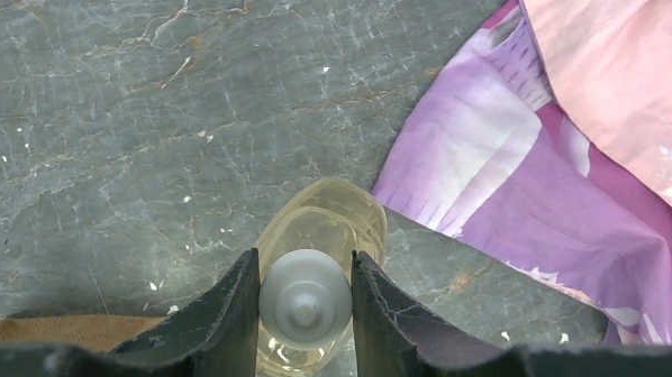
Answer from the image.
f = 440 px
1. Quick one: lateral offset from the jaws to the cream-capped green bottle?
right: 0.4 cm
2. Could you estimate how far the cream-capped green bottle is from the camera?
13.0 cm
